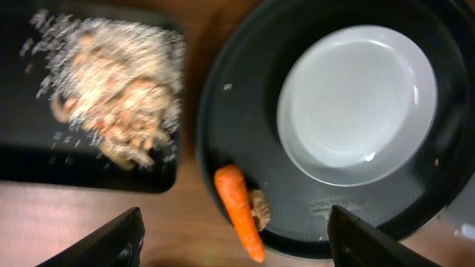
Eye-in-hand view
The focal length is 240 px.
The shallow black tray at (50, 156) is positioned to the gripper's left.
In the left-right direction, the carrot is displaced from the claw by 0.008 m to the left.
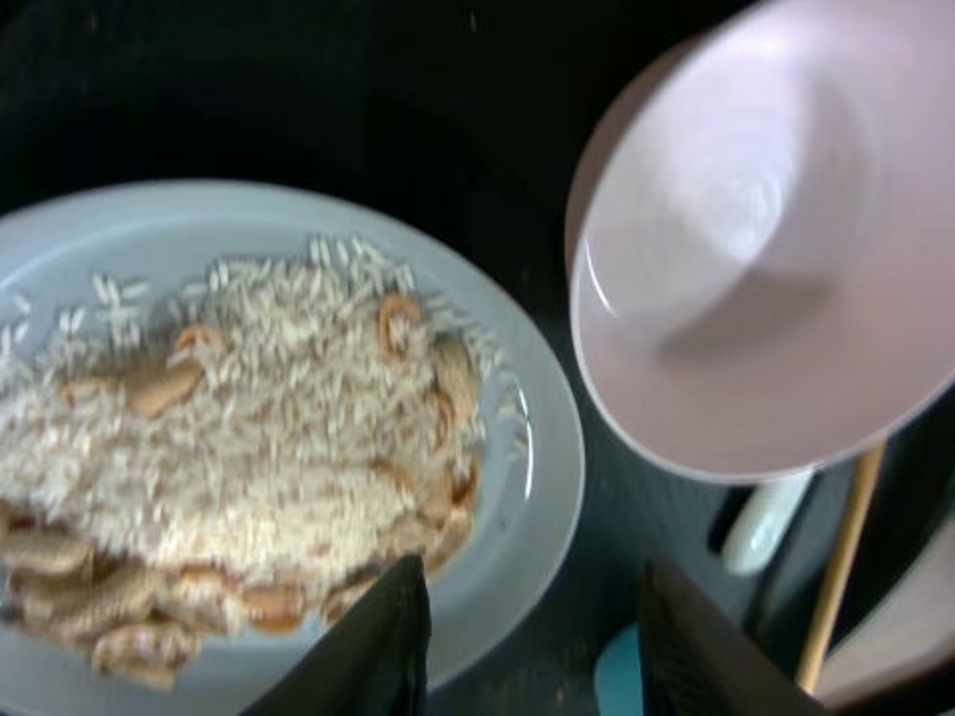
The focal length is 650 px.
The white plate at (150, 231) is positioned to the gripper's left.
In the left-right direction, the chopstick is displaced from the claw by 0.122 m to the right.
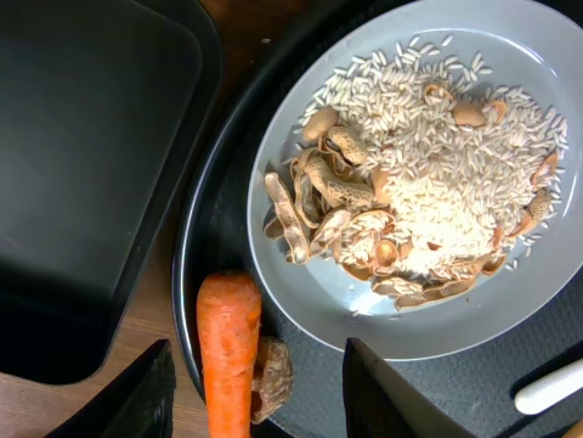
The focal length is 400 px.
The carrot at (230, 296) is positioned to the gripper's left.
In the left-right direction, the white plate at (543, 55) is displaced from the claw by 0.131 m to the right.
